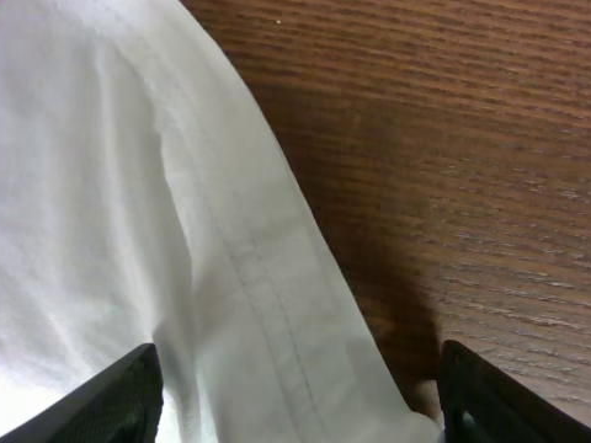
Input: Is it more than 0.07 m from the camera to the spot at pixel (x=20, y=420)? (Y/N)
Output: Y.
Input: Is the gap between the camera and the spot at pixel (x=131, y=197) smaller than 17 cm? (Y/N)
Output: Y.
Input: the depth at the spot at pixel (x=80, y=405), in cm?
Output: It's 6.5 cm away.
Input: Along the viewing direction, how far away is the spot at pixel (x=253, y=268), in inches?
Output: I'd estimate 3.9 in.
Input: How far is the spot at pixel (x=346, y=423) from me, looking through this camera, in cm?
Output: 10.0 cm, roughly.
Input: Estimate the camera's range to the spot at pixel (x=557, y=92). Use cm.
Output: About 9.5 cm.
